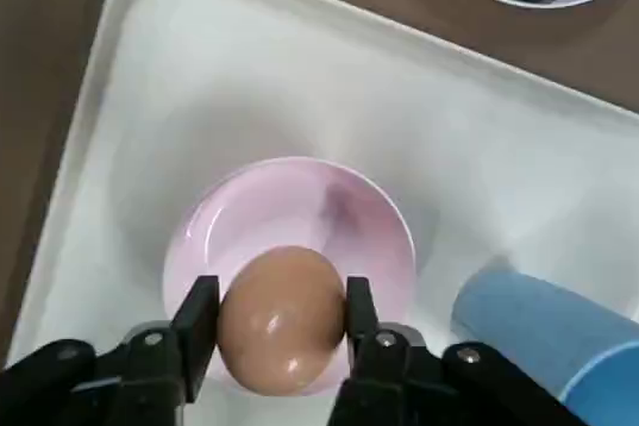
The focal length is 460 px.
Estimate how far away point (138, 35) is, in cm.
23.3
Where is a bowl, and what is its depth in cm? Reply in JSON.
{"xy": [337, 208], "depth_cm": 24.1}
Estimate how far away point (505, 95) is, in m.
0.27
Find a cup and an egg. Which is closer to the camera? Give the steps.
Cup: pixel (551, 345), depth ≈ 20.6 cm
Egg: pixel (279, 300), depth ≈ 13.7 cm
Compare the depths: 13.7 < 20.6
Closer: egg
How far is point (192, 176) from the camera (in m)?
0.25
